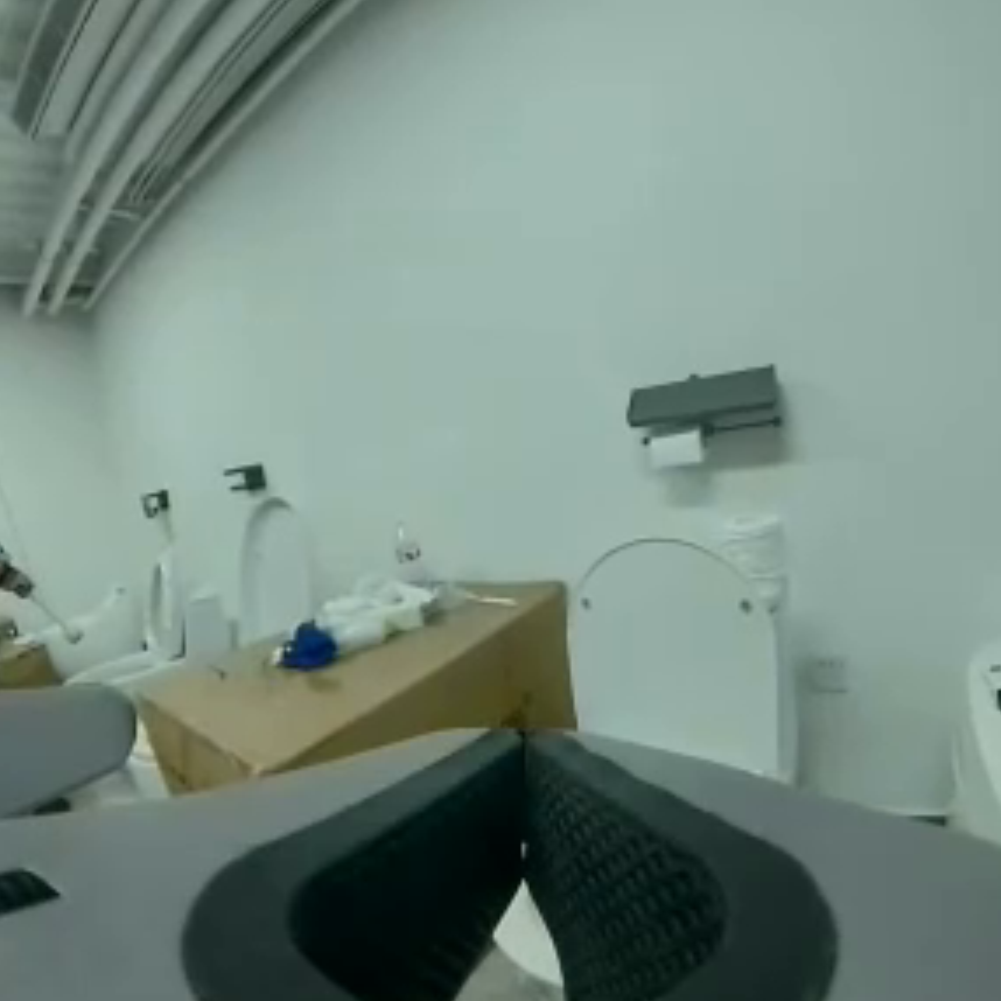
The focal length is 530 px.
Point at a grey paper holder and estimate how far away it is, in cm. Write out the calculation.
Position in the image: (726, 400)
Endpoints: (627, 415), (780, 394)
Apparent size = sqrt((780 - 627)**2 + (415 - 394)**2) = 154 px
Physical size ~ 28.9 cm
Depth = focal length * physical size / apparent size = 530 * 28.9 / 154 = 99.5 cm
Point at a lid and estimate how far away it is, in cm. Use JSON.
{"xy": [673, 642], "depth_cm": 81.7}
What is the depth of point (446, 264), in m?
1.33
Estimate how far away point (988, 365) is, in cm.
74.0
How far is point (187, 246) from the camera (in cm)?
215.5
